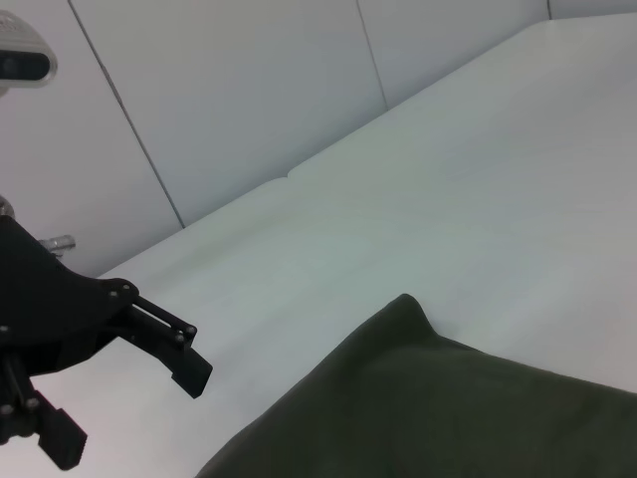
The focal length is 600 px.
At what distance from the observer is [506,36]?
3.452ft

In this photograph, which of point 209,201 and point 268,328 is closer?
point 268,328

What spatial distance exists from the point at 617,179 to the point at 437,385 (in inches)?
11.13

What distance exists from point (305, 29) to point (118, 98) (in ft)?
0.91

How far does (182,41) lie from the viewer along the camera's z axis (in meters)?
0.77

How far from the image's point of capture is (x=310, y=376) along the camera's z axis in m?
0.45

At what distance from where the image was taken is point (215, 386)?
0.48 metres

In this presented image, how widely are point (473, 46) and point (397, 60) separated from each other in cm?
16.0

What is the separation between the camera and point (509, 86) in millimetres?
855

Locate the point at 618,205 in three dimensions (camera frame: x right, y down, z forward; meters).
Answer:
(0.246, -0.030, 0.509)

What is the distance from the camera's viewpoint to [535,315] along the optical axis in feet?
1.40

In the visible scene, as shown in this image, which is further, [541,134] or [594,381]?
[541,134]

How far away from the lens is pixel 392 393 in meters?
0.41

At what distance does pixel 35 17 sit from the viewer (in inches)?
26.89

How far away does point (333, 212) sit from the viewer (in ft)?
2.27

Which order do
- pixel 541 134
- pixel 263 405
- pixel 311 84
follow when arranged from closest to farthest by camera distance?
pixel 263 405 < pixel 541 134 < pixel 311 84

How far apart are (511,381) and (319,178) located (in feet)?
1.54

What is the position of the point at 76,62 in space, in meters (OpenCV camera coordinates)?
(-0.292, -0.211, 0.718)

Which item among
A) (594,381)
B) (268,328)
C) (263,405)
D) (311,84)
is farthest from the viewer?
(311,84)

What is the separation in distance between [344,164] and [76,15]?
14.49 inches

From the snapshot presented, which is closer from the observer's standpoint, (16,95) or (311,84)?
(16,95)

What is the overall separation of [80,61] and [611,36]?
0.73 metres

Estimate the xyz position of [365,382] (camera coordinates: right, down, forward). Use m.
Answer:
(0.029, 0.100, 0.425)
